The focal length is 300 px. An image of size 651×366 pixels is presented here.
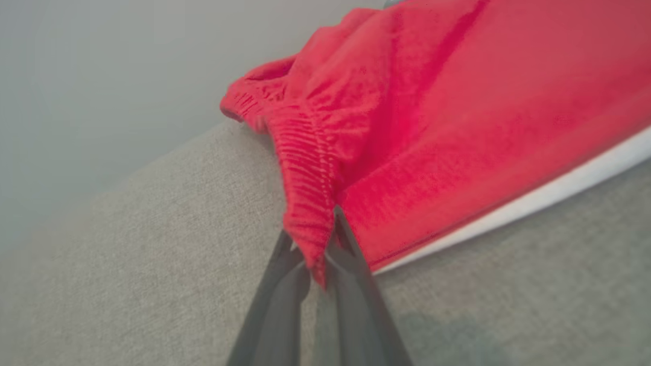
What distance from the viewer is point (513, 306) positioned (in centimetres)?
10.0

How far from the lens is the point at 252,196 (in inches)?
6.26

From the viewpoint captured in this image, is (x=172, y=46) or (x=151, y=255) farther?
(x=172, y=46)

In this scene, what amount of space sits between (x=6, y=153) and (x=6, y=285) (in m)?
0.304

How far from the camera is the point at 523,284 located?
0.103 metres

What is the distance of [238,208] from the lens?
157mm

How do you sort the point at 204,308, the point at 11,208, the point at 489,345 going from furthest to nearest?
the point at 11,208 > the point at 204,308 > the point at 489,345

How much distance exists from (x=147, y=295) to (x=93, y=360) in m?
0.036

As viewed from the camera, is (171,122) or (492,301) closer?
(492,301)

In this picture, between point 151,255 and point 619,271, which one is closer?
point 619,271

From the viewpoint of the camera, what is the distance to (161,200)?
0.177 m

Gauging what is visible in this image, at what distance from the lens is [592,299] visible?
95mm

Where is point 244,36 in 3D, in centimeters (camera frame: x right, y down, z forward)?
(-11.3, -20.5, 41.5)

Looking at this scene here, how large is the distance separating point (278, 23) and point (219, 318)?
0.415m

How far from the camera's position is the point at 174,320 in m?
0.129

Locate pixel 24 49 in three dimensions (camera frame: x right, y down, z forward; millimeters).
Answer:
(-333, -148, 310)

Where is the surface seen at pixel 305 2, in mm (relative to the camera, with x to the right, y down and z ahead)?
(-28, -255, 421)

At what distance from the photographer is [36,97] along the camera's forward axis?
345 millimetres

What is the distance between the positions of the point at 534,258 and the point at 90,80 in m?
0.478

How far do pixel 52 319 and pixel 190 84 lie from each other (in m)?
0.341

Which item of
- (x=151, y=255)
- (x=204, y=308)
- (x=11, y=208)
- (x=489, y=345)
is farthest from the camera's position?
(x=11, y=208)

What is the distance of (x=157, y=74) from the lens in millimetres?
392

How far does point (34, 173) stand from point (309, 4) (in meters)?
0.442
